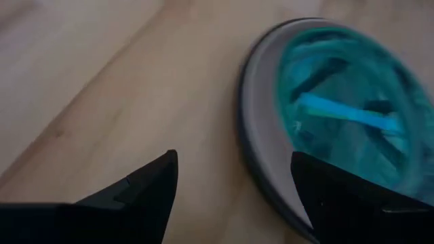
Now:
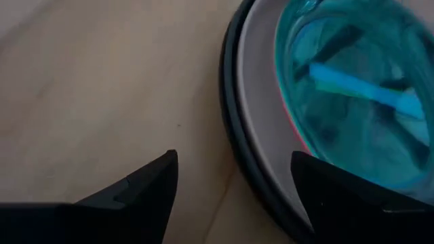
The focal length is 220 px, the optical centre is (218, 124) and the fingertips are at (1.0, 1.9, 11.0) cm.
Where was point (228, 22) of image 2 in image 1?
[238, 64]
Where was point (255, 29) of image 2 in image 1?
[261, 66]
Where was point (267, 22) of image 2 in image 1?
[270, 60]
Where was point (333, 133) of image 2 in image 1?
[326, 149]
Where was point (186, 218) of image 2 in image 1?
[203, 218]
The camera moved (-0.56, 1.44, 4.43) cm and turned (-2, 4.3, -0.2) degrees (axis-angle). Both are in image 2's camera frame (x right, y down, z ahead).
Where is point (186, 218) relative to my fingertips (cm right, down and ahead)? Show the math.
Same point in image 1: (203, 218)
Lens distortion: small
Without the rotation = (203, 218) rotated by (2, -4.3, 0.2) degrees = (186, 210)
Parallax in y = 210 - 218 = -8 px, too small to triangulate
Depth by eye: about 11.4 cm
Right of the camera = (x - centre x) * depth / focal length = (186 - 218) * 11.4 / 220 = -1.7 cm
Down from the camera = (y - centre y) * depth / focal length = (218 - 124) * 11.4 / 220 = 4.9 cm
Offset = (right, down, depth) - fingertips = (-1.7, 4.9, 11.4) - (1.0, 1.9, 11.0) = (-2.7, 3.0, 0.4) cm
Between the fingers? no
